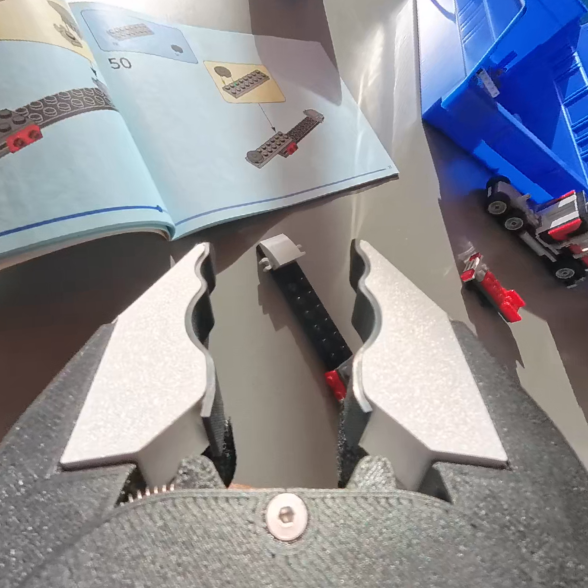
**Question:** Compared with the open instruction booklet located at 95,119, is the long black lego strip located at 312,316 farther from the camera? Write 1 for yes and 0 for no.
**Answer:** 1

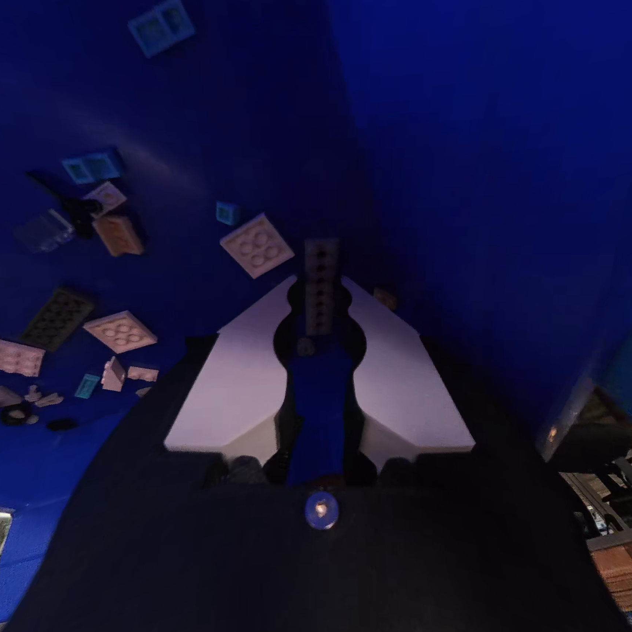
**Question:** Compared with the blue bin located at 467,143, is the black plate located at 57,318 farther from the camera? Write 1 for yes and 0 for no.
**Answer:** 1

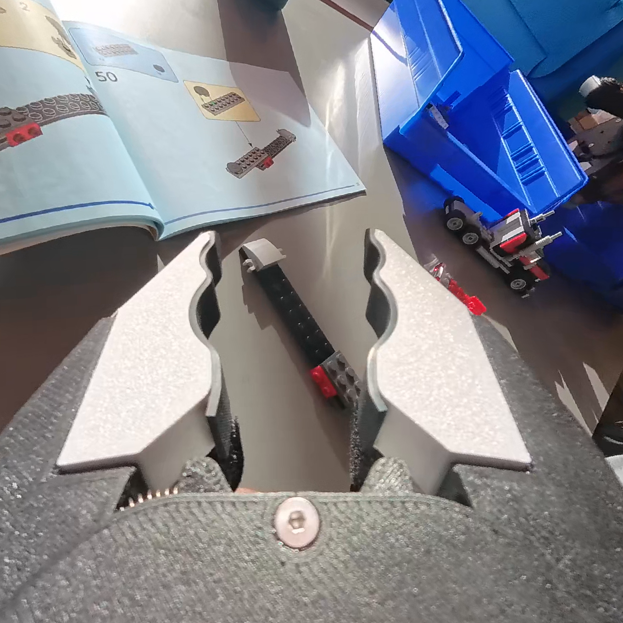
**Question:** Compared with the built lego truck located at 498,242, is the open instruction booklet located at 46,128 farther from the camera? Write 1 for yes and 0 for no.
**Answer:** 0

